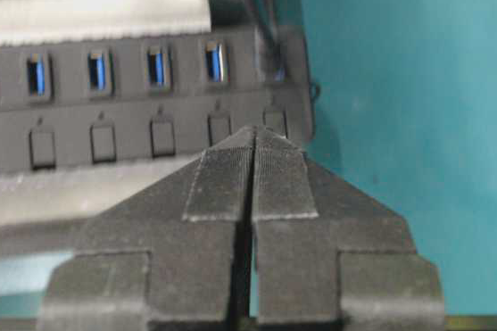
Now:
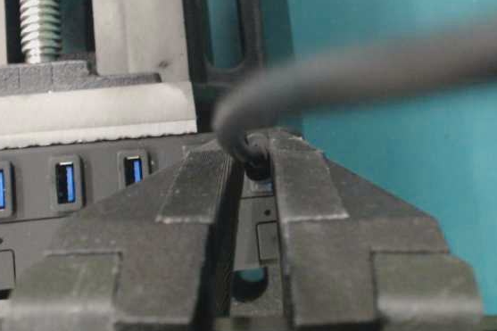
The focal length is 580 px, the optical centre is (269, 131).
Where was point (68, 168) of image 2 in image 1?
[98, 60]
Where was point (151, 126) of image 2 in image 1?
[170, 26]
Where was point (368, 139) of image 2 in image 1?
[366, 49]
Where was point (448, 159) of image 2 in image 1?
[438, 68]
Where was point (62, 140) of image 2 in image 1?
[92, 37]
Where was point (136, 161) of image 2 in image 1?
[157, 56]
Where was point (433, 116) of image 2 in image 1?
[426, 29]
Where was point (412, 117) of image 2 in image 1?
[407, 29]
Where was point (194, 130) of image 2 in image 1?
[209, 30]
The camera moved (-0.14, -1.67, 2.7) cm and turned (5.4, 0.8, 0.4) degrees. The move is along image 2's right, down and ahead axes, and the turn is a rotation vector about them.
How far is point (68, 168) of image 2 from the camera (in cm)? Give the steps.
In image 1: (98, 60)
Lens distortion: small
Without the rotation = (98, 60) rotated by (-5.4, -0.8, -0.4) degrees = (90, 116)
Shift in y = 116 − 168 = -52 px
Pixels from centre = 116 − 131 = -15 px
Depth = (focal length × move down − pixels from centre × move ahead) ÷ shift = (580 × (-1.67) − (-15) × 2.7) ÷ (-52) = (-968.6 − (-40.5)) ÷ (-52) = -928.1 ÷ (-52) = 17.8 cm
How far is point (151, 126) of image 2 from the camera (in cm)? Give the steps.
In image 1: (170, 26)
Lens distortion: small
Without the rotation = (170, 26) rotated by (-5.4, -0.8, -0.4) degrees = (162, 82)
Shift in y = 82 − 126 = -44 px
Pixels from centre = 82 − 131 = -49 px
Depth = (focal length × move down − pixels from centre × move ahead) ÷ shift = (580 × (-1.67) − (-49) × 2.7) ÷ (-44) = (-968.6 − (-132.3)) ÷ (-44) = -836.3 ÷ (-44) = 19.0 cm
